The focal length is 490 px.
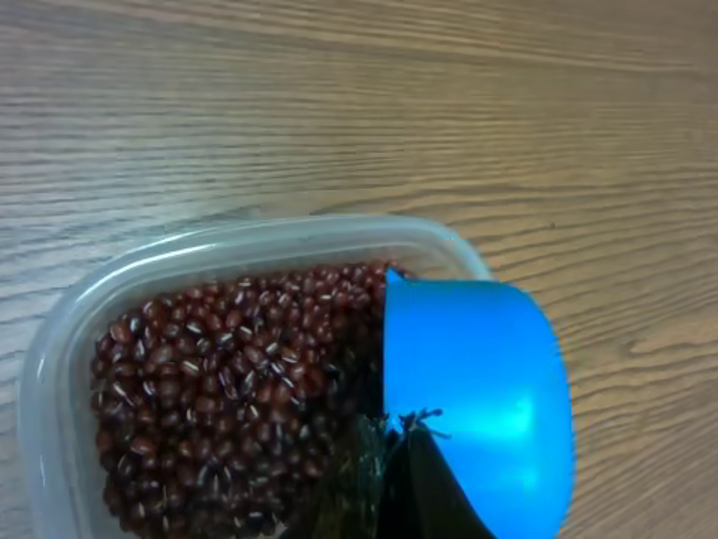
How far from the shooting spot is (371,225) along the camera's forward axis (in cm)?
17.6

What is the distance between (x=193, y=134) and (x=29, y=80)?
63 mm

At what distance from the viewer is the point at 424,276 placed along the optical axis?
21.0 centimetres

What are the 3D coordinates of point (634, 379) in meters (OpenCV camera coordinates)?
(0.191, 0.076, 0.320)

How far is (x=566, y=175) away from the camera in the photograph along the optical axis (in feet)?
1.043

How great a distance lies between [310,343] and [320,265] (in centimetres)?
3.1

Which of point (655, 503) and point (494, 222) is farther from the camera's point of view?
point (655, 503)

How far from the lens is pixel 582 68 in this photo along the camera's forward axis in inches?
13.40

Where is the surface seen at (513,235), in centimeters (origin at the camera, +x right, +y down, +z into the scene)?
(9.6, -2.1, 29.3)

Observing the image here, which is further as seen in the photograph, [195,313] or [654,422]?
[654,422]

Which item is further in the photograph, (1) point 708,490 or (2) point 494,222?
(1) point 708,490

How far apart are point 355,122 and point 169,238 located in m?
0.112

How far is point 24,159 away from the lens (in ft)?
0.658

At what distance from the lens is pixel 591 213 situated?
12.73 inches

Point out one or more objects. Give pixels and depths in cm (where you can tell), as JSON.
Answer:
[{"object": "small blue scoop", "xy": [480, 397], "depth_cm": 9.8}, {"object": "clear plastic tub", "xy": [60, 360]}, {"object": "red-brown beans", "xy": [225, 373], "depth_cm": 17.2}]

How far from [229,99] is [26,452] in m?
0.167

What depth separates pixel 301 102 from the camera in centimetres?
25.0

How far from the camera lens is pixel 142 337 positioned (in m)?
0.166
